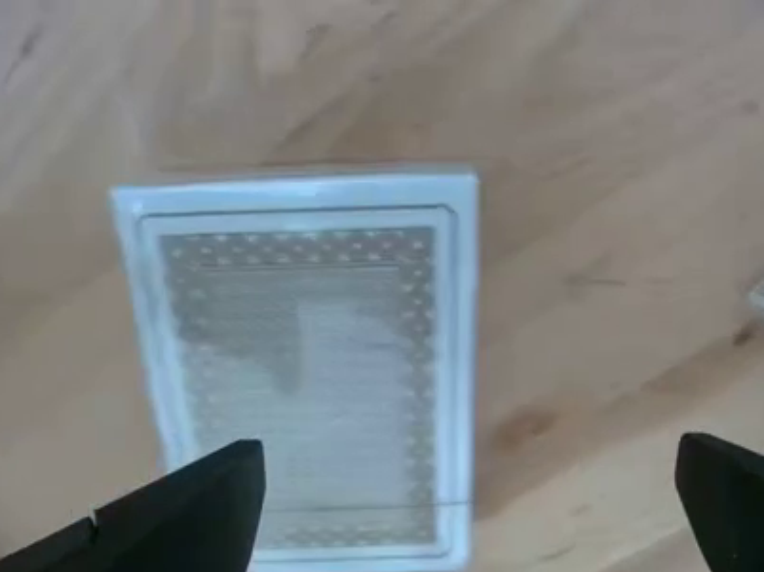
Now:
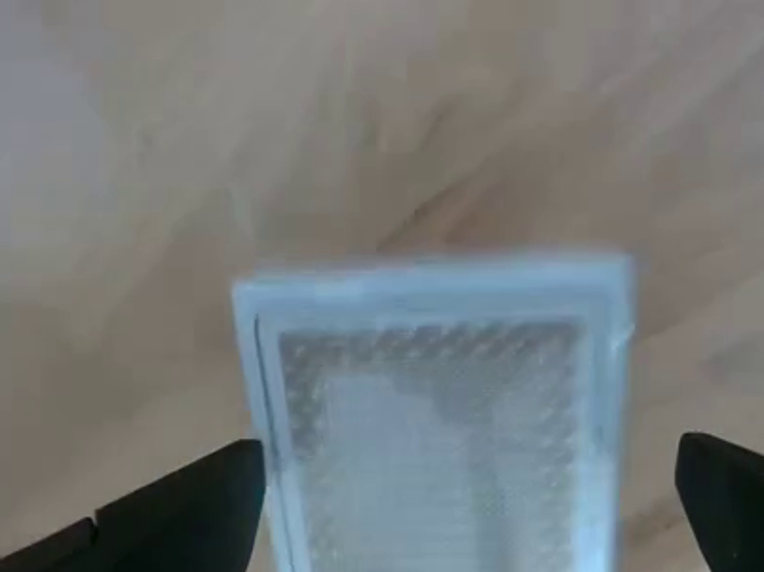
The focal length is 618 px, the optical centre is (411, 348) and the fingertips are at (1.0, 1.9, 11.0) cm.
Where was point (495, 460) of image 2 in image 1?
[362, 359]
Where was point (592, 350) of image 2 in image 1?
[445, 258]
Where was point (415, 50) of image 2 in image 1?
out of view
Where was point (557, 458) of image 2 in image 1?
[417, 359]
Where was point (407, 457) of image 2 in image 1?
[282, 355]
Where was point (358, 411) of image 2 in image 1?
[235, 311]
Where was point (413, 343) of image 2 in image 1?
[283, 248]
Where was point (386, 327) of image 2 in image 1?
[258, 233]
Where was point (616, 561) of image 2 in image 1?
[474, 454]
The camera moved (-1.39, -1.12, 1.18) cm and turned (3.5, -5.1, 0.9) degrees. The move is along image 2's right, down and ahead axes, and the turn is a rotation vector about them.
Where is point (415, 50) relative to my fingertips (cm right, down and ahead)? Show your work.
In image 1: out of view, so can't triangulate
Estimated depth ≈ 11.1 cm
Right of the camera = (x - centre x) · depth / focal length = (415 - 411) · 11.1 / 618 = 0.1 cm
Down from the camera = (y - centre y) · depth / focal length = (50 - 348) · 11.1 / 618 = -5.4 cm
From the fingertips = (right, down, depth) - fingertips = (0.1, -5.4, 11.1) - (1.0, 1.9, 11.0) = (-0.9, -7.3, 0.1) cm
Would closing now pinch that exact spot? no
